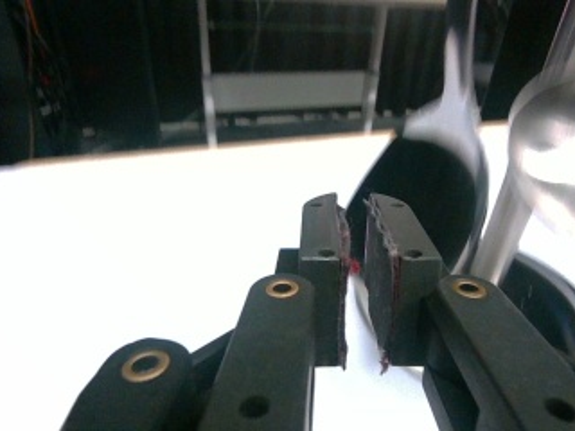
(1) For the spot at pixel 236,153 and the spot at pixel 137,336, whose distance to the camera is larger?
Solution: That's the spot at pixel 236,153.
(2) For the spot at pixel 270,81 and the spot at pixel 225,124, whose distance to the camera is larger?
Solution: That's the spot at pixel 225,124.
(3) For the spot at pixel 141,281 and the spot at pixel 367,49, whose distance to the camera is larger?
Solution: That's the spot at pixel 367,49.
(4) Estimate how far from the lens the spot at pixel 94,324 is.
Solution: Roughly 208 millimeters.
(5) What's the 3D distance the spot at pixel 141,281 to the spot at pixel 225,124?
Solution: It comes to 1702 millimeters.
